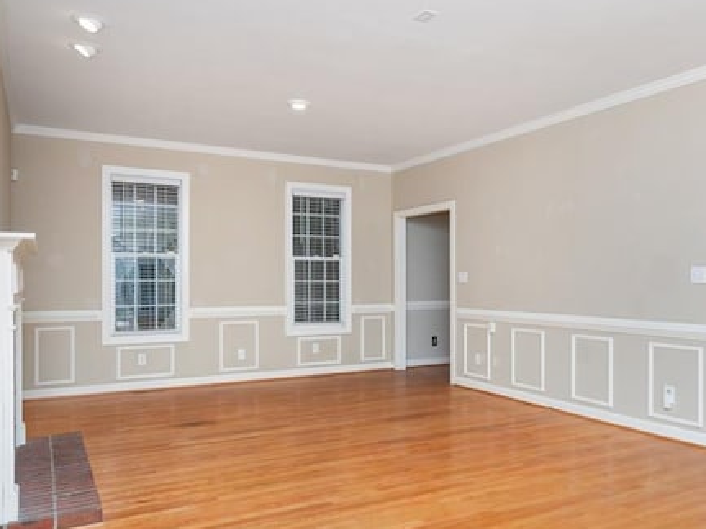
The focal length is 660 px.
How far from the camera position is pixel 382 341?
843cm

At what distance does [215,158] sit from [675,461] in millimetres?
5520

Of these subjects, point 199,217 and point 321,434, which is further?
point 199,217

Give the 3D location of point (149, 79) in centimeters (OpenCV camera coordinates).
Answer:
(-149, -136, 496)

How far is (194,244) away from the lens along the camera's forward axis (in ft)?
24.2

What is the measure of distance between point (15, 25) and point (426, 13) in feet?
7.82

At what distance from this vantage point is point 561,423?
5225 millimetres

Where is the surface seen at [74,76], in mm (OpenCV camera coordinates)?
(-2009, -1369, 4927)

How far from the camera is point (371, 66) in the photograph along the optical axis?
14.9ft

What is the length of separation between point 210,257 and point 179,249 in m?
0.34

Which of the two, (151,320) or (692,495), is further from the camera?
(151,320)

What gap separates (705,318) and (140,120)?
16.7 ft

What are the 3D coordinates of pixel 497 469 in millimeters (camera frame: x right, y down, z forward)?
(897, 1269, 4041)

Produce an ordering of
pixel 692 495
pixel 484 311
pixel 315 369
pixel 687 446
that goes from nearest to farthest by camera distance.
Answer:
1. pixel 692 495
2. pixel 687 446
3. pixel 484 311
4. pixel 315 369

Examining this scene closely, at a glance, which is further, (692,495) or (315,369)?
(315,369)

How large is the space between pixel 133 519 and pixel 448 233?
6319 millimetres

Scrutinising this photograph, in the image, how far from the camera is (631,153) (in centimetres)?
499

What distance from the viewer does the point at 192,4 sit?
3.56 m

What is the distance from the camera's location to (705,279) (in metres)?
4.43

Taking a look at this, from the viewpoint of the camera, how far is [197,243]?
7.39 metres

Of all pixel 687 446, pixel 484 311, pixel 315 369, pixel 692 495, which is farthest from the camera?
pixel 315 369

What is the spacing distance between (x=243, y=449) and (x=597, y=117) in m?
3.79

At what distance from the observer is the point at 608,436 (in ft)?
15.7
